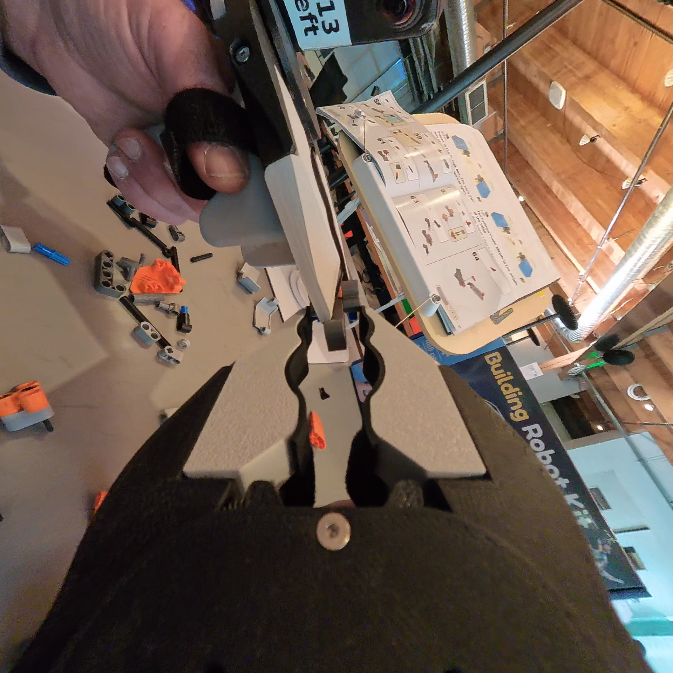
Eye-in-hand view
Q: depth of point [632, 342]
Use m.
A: 4.52
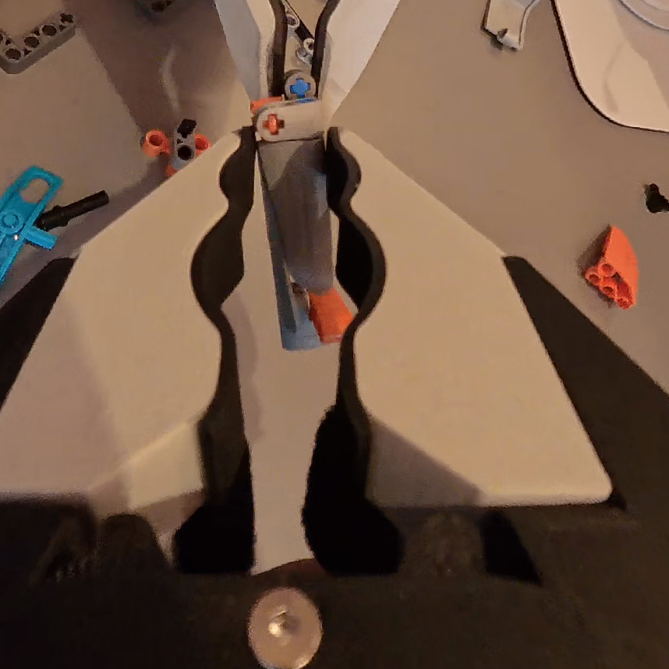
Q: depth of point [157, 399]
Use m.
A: 0.07
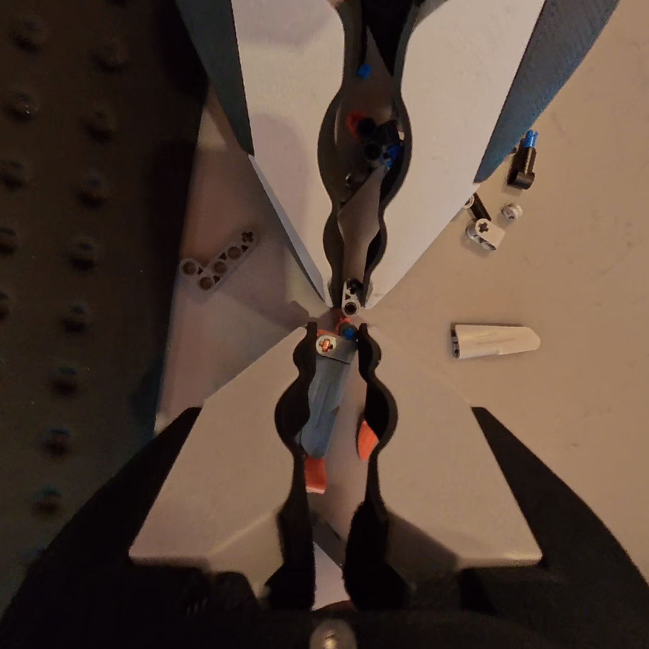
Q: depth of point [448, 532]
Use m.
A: 0.06
